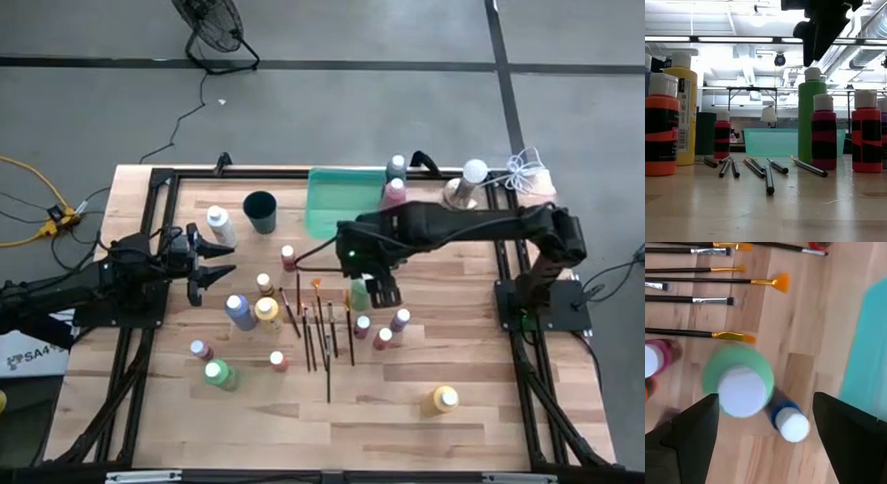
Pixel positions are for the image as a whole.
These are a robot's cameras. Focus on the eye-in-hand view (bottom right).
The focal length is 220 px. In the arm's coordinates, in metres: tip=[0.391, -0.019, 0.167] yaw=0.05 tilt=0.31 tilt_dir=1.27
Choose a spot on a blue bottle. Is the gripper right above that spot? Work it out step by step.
Blue bottle: pixel (788, 419)
Where the gripper would land: (766, 394)
Gap right in the picture ≈ 0.033 m
Gap up in the picture ≈ -0.038 m
Picture right, in the arm's axes = (cos(yaw), sin(yaw)) = (cos(0.05), sin(0.05)) = (0.999, 0.050)
Picture up, in the arm's axes = (-sin(yaw), cos(yaw)) = (-0.050, 0.999)
Move = gap right × picture right + gap up × picture up = 0.033 × (0.999, 0.050) + (-0.038) × (-0.050, 0.999) = (0.035, -0.036) m
Target = tip + move = (0.391, -0.019) + (0.035, -0.036) = (0.426, -0.055) m
Length of the move = √(0.035² + (-0.036)²) = 0.050 m
Lined up (within 0.02 m)? 0.050 ≥ 0.02, so no
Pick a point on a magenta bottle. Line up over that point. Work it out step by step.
Magenta bottle: pixel (647, 357)
Where the gripper would land: (766, 394)
Gap right in the picture ≈ -0.084 m
Gap up in the picture ≈ 0.017 m
Picture right, in the arm's axes = (cos(yaw), sin(yaw)) = (cos(0.05), sin(0.05)) = (0.999, 0.050)
Picture up, in the arm's axes = (-sin(yaw), cos(yaw)) = (-0.050, 0.999)
Move = gap right × picture right + gap up × picture up = -0.084 × (0.999, 0.050) + 0.017 × (-0.050, 0.999) = (-0.085, 0.013) m
Target = tip + move = (0.391, -0.019) + (-0.085, 0.013) = (0.306, -0.006) m
Length of the move = √((-0.085)² + 0.013²) = 0.086 m
Lined up before the move (within 0.02 m)? 0.086 ≥ 0.02, so no
